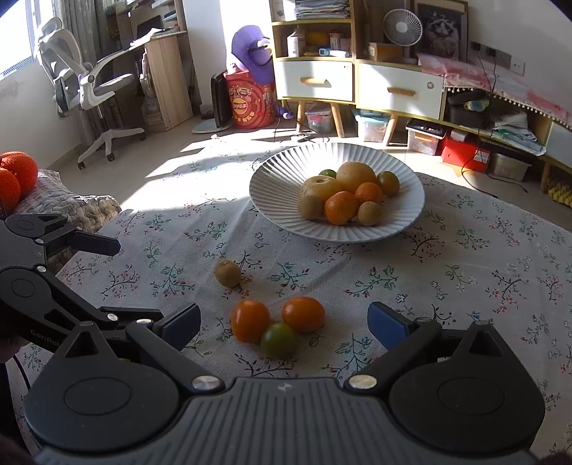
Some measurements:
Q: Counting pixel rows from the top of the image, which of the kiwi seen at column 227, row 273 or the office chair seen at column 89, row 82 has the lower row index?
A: The office chair.
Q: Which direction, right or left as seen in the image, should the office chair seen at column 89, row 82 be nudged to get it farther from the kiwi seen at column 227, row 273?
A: Left.
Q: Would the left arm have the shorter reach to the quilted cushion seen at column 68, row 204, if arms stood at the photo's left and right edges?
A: Yes.
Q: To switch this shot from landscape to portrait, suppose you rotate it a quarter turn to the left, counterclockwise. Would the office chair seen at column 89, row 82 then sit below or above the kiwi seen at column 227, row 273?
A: Below.
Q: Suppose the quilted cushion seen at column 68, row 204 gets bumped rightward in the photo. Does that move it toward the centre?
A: Yes.
